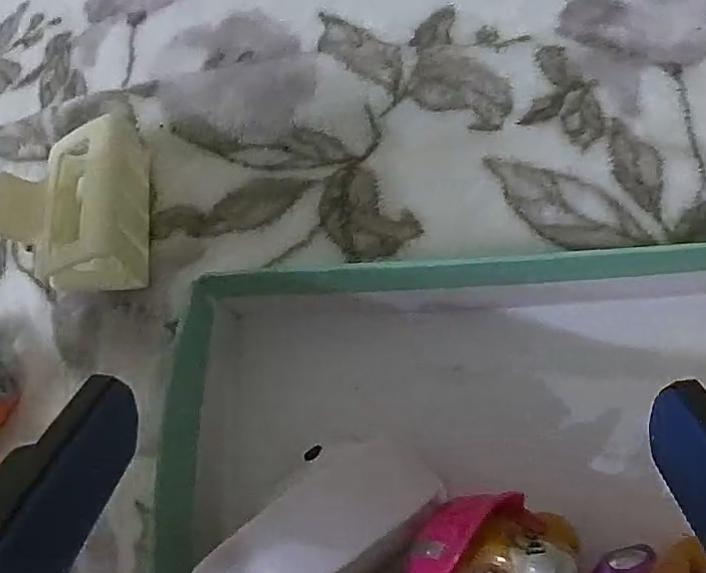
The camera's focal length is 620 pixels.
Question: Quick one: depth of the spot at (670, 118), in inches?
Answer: 7.2 inches

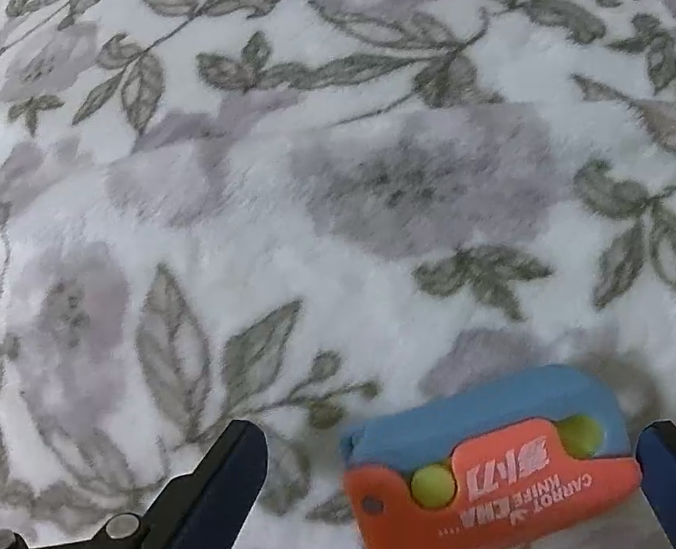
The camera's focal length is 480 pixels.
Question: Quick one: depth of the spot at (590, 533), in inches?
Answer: 4.2 inches

